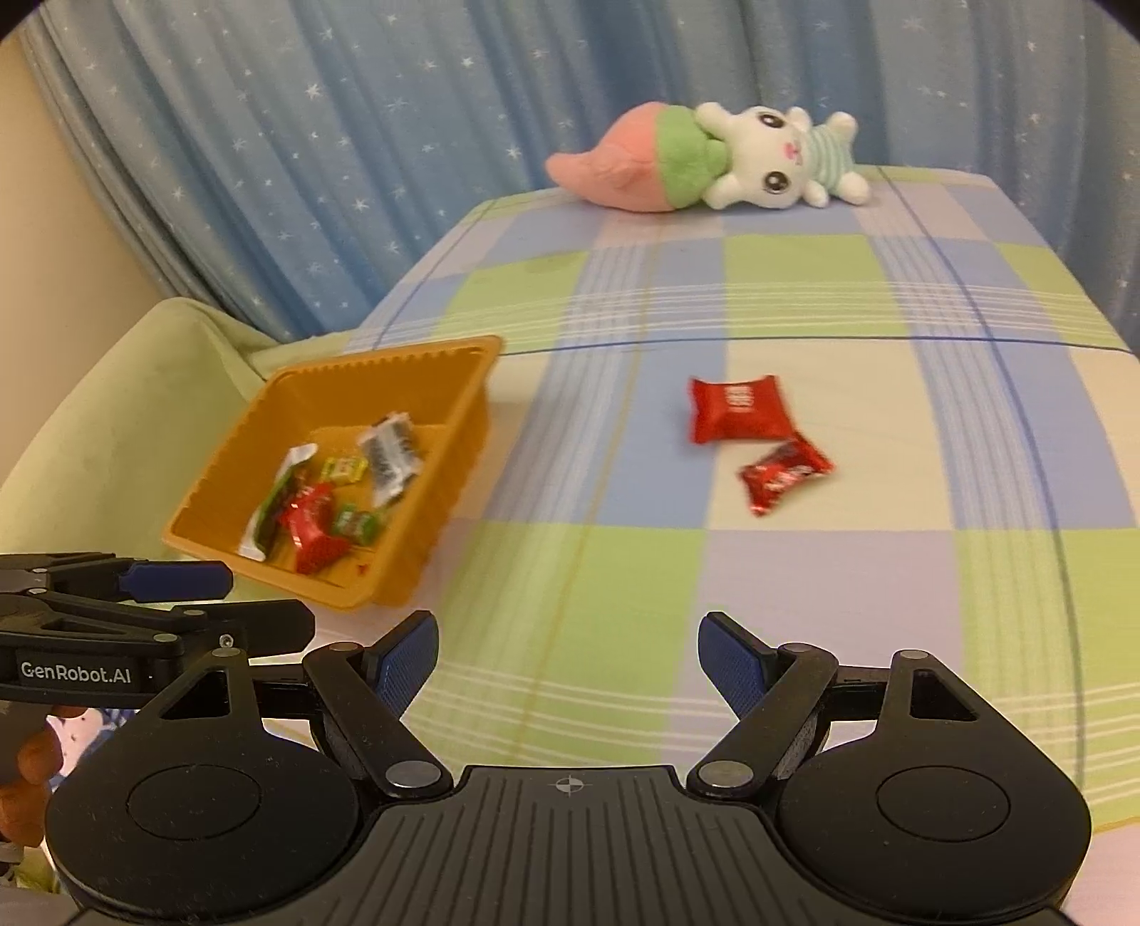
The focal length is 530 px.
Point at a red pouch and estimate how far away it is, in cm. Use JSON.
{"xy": [726, 409], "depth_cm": 31.1}
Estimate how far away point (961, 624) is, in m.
0.208
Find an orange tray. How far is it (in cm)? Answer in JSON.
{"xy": [322, 403], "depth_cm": 46.1}
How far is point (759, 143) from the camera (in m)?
0.445
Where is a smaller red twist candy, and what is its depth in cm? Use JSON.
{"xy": [793, 461], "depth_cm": 28.7}
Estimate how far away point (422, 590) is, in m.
0.328
